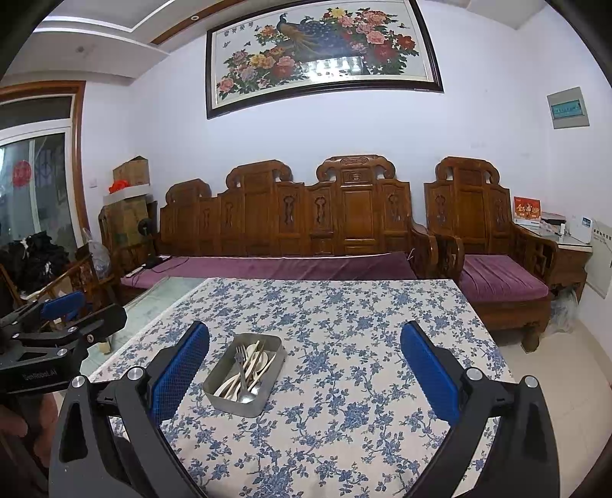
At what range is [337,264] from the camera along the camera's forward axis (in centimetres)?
135.7

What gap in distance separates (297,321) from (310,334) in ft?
0.267

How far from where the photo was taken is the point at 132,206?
1684 millimetres

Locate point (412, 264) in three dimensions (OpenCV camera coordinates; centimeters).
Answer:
(61.7, 3.6, 124.9)

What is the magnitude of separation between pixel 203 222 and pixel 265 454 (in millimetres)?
1794

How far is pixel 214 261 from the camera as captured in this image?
162.8cm

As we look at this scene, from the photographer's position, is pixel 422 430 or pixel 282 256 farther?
pixel 282 256

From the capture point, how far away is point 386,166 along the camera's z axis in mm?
1387

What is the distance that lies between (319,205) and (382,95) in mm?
911

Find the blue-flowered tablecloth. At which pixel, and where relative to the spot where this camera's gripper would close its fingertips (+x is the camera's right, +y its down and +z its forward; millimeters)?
(344, 345), offset (101, 183, 434)

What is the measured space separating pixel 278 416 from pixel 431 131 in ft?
5.599

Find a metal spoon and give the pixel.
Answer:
(246, 398)

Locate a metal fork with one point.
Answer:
(241,358)

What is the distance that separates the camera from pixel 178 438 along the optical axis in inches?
11.99

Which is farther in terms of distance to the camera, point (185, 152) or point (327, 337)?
point (185, 152)

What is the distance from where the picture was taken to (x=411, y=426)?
0.311m

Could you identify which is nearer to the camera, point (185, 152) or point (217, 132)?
point (217, 132)

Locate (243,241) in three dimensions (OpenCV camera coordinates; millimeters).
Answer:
(-456, -126, 1707)

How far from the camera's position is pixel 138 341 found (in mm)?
594

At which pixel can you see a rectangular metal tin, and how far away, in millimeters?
(220, 400), 369 millimeters

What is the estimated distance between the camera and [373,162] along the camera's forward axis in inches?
55.21
